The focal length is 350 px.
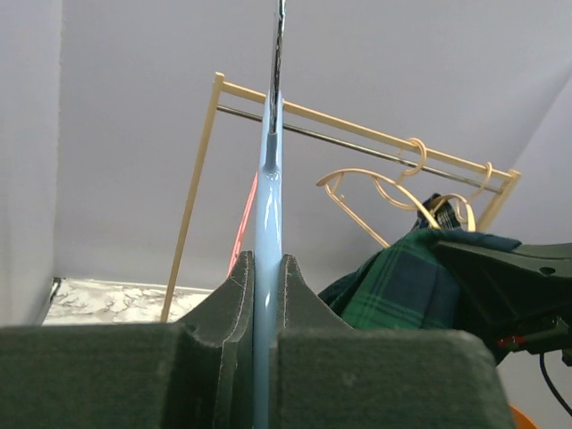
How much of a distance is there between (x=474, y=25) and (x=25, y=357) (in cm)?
100.1

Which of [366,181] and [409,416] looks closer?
[409,416]

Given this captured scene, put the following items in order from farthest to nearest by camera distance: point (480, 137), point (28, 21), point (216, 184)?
point (480, 137) → point (216, 184) → point (28, 21)

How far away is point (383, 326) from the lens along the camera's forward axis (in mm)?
259

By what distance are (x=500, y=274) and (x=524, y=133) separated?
929 millimetres

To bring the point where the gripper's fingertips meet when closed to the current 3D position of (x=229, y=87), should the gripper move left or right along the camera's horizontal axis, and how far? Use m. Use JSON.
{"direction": "left", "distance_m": 0.079}

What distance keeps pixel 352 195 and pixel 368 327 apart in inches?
28.95

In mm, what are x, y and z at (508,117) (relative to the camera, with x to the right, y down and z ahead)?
(600, -276, 946)

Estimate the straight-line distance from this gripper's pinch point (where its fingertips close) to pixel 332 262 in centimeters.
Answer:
94.4

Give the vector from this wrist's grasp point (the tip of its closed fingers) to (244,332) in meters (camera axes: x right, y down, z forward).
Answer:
(-0.003, 0.005, -0.077)

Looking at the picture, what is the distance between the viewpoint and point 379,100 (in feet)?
2.746

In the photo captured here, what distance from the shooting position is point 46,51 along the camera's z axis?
581 millimetres

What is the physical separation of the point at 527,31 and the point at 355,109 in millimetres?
460

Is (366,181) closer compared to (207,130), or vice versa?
(207,130)

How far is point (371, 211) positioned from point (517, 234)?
44.1 cm

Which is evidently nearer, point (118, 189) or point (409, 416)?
point (409, 416)

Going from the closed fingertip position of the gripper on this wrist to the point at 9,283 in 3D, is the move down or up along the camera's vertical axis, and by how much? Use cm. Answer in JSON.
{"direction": "down", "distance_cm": 9.1}

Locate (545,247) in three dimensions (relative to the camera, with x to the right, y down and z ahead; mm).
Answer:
(198, 22, 266)

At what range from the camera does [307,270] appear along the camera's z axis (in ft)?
3.502

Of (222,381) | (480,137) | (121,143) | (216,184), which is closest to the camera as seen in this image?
(222,381)

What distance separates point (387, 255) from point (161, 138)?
2.099 feet

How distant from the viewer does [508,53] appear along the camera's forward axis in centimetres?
85.3

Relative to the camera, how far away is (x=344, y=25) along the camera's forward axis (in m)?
0.734

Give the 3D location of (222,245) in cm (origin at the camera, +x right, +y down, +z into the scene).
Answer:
(-17.8, 7.2, 95.3)

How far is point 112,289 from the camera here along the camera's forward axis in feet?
2.912

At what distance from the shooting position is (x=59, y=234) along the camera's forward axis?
2.712ft

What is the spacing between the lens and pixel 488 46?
831 mm
